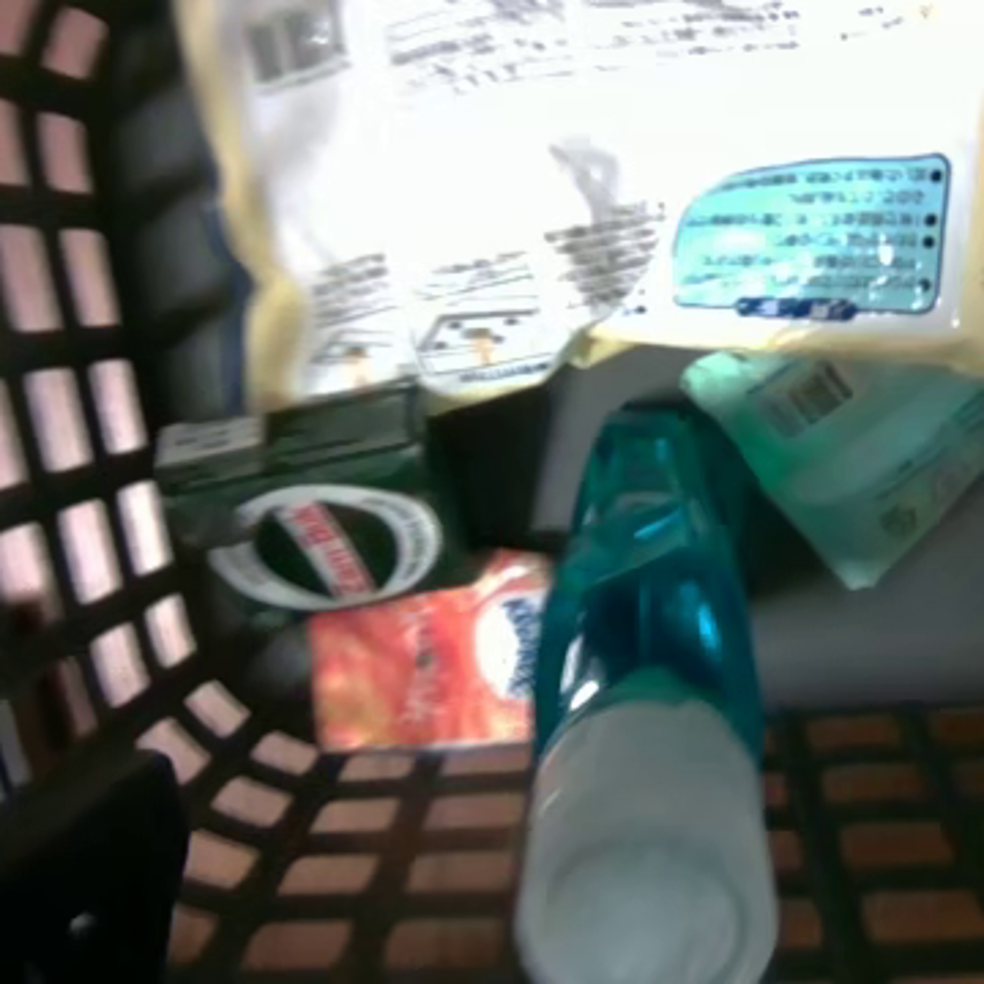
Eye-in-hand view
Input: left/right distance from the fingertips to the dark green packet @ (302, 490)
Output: Left: 6.8 centimeters
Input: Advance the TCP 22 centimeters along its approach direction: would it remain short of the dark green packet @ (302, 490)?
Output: No
